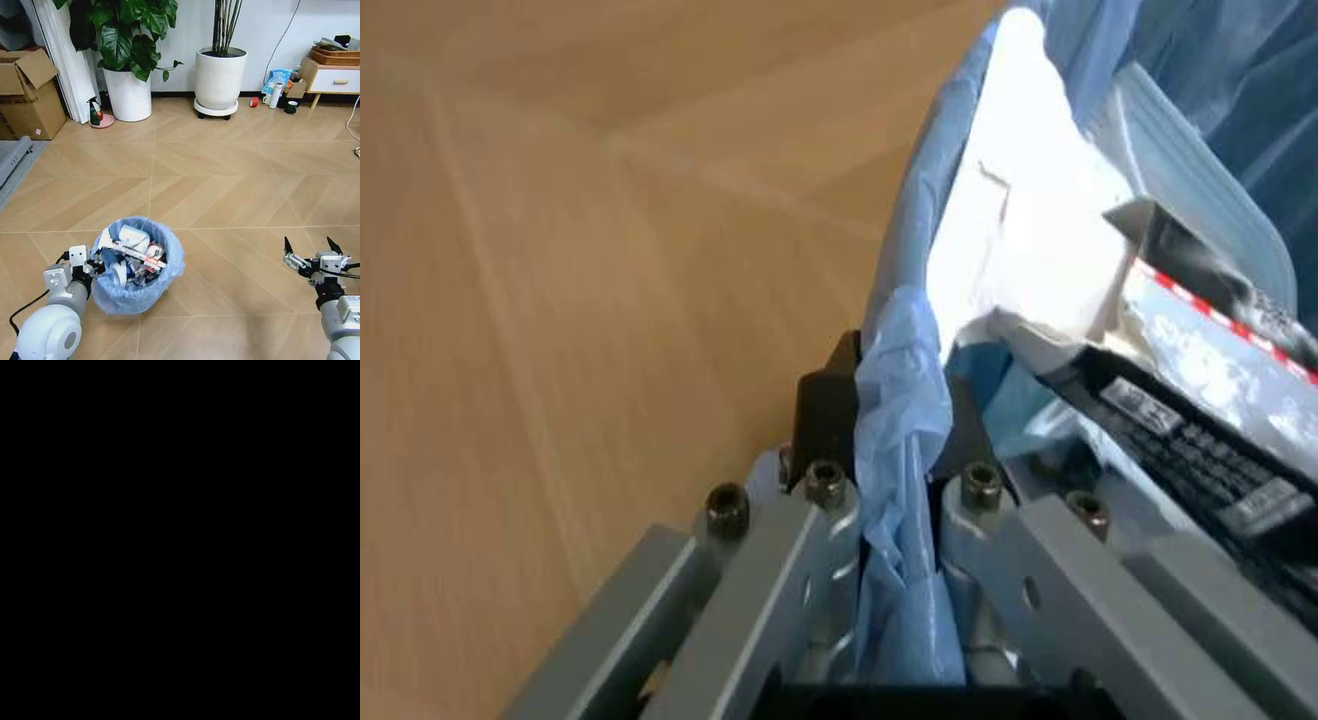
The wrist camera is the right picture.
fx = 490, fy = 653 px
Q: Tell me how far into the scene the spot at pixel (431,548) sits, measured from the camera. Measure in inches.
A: 13.9
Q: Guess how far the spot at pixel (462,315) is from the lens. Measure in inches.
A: 16.7
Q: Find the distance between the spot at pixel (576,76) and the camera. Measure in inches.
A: 21.6
